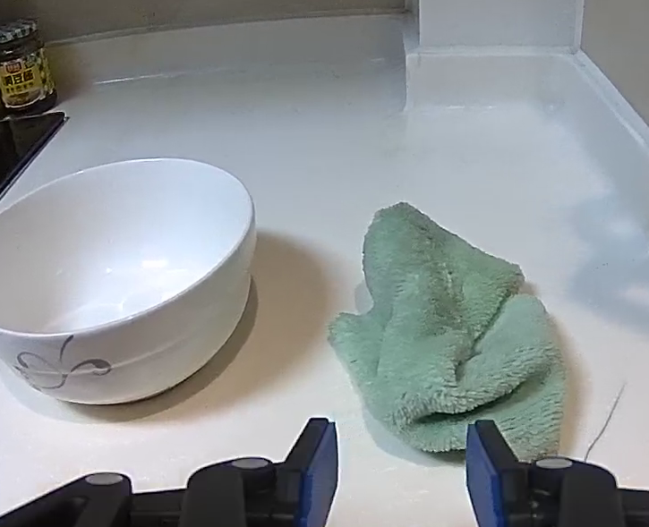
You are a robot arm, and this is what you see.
what depth is the spot at (421, 5) at
Answer:
53.1 cm
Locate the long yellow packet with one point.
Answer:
This image doesn't seem to have a long yellow packet in it.
Where in the image do you see the green cloth, and how far from the camera (in centimetres)?
Answer:
(449, 330), 27.5 cm
Does the photo show a white bowl?
Answer:
Yes
